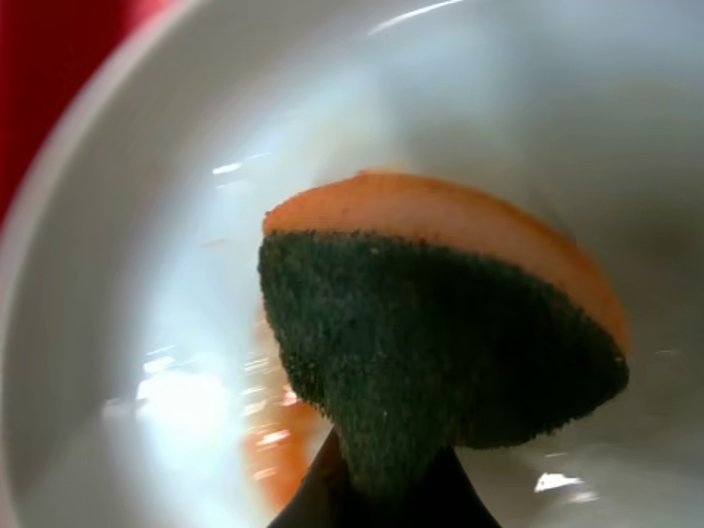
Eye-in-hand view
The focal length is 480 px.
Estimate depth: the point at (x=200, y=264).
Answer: about 9.2 cm
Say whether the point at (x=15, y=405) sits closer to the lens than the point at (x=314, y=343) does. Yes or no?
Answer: no
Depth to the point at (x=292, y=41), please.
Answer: about 7.7 cm
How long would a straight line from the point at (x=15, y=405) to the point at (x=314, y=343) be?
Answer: about 6.7 cm
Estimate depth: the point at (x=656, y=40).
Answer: about 7.3 cm
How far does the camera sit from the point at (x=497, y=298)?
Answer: about 6.9 cm
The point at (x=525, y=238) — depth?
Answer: about 7.8 cm
